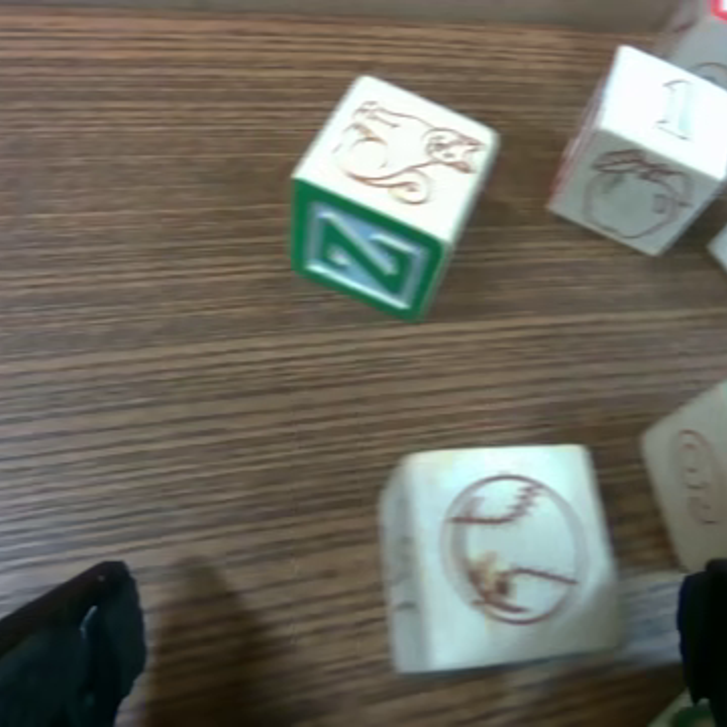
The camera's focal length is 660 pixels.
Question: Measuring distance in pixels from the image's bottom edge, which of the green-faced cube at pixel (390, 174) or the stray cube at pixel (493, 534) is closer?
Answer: The stray cube

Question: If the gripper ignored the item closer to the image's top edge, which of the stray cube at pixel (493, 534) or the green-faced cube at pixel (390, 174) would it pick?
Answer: The stray cube

